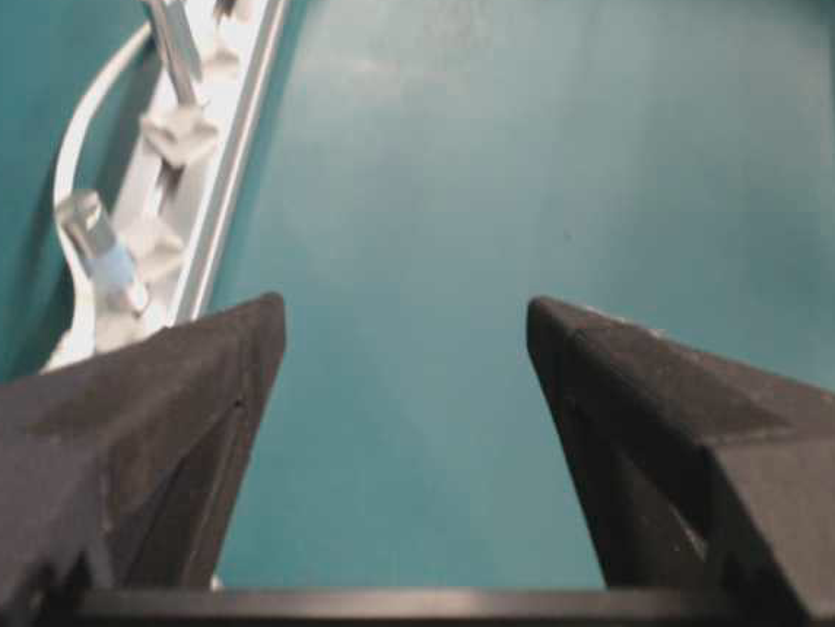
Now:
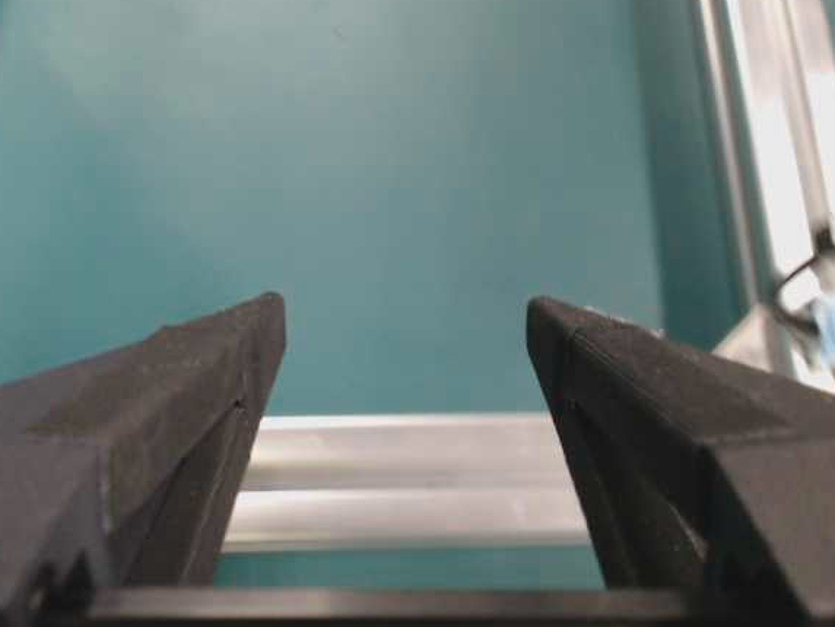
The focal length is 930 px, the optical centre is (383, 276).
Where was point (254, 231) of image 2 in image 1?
[483, 439]
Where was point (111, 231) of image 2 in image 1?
[346, 420]
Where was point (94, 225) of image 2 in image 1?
[330, 412]
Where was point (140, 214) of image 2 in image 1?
[375, 406]
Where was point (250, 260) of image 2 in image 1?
[477, 469]
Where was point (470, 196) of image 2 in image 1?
hidden
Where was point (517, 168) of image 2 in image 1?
hidden
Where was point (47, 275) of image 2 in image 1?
[283, 456]
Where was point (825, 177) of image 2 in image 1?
out of view
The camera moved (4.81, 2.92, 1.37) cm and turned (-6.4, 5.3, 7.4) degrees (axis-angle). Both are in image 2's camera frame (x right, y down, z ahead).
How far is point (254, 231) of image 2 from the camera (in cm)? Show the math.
Match in image 1: (483, 439)
Lens distortion: small
With the camera's turn undone = (483, 439) rotated by (6.4, -5.3, -7.4) degrees = (409, 325)
Disparity in x = 409 - 254 = 155 px
Pixels from centre = 409 - 383 = 26 px
Depth = (focal length * move right - pixels from centre * move ahead) / disparity = (930 * 4.81 - 26 * 1.37) / 155 = (4473.3 - 35.62) / 155 = 4437.68 / 155 = 28.6 cm
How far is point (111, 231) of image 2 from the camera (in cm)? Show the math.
Match in image 1: (346, 420)
Lens distortion: small
With the camera's turn undone = (346, 420) rotated by (6.4, -5.3, -7.4) degrees = (273, 325)
Disparity in x = 273 - 111 = 162 px
Pixels from centre = 273 - 383 = -110 px
Depth = (focal length * move right - pixels from centre * move ahead) / disparity = (930 * 4.81 - (-110) * 1.37) / 162 = (4473.3 - (-150.7)) / 162 = 4624 / 162 = 28.5 cm
